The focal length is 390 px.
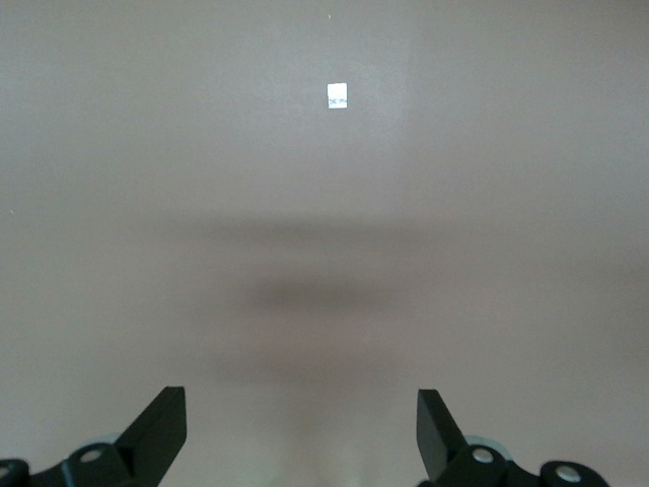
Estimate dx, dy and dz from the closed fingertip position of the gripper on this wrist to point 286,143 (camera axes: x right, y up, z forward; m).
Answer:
(-0.045, 0.201, 0.360)

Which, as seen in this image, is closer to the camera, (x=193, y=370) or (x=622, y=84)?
(x=622, y=84)

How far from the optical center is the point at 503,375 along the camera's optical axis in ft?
2.011

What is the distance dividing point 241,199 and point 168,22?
236mm

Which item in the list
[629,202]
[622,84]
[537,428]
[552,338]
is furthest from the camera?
[537,428]

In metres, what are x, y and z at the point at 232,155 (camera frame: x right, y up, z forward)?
(-0.128, 0.124, 0.528)

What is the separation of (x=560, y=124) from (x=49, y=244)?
28.63 inches

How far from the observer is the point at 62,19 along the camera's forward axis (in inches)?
19.14

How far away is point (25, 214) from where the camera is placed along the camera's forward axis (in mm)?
548

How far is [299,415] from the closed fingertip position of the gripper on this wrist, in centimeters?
51.2

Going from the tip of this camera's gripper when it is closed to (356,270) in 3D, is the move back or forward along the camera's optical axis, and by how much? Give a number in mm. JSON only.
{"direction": "forward", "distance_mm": 405}

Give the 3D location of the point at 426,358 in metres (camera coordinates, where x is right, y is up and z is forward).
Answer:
(0.152, -0.171, 0.605)

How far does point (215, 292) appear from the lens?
1.897 ft

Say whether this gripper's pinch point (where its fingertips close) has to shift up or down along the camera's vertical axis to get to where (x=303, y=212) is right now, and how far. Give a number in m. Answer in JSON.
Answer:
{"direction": "up", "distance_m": 0.111}

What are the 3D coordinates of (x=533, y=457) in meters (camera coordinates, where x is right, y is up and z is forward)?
(0.345, -0.350, 0.651)

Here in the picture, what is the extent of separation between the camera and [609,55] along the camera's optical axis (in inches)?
19.53

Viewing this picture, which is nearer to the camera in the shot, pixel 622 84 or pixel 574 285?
pixel 622 84

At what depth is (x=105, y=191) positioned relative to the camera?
54.0cm

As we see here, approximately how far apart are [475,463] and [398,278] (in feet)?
1.560

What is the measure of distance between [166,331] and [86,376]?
0.157m

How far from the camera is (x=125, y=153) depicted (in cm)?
52.7

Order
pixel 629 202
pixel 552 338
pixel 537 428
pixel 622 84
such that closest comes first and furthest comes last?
pixel 622 84 → pixel 629 202 → pixel 552 338 → pixel 537 428

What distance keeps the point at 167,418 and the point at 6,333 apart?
637mm

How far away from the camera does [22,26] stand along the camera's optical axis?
0.488 m

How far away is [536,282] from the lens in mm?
574

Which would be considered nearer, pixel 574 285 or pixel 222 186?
pixel 222 186

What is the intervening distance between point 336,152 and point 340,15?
16.6 cm
